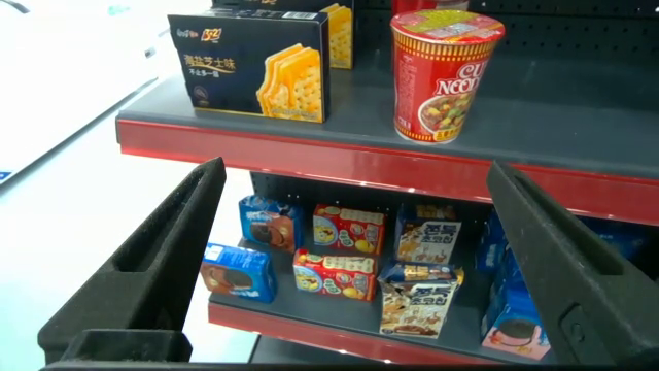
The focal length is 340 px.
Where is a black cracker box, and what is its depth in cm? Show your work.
Location: (252, 52)
Edges: (180, 59), (328, 68)
Size in pixels = √((328 - 180)² + (68 - 59)²) = 148 px
Real size ≈ 14.1 cm
Distance from the camera = focal length × real size / size in pixels = 340 × 14.1 / 148 = 32.4 cm
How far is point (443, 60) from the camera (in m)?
0.250
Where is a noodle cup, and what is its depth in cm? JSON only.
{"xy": [445, 39], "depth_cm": 24.3}
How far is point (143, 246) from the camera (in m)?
0.088
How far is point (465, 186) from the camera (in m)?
0.287
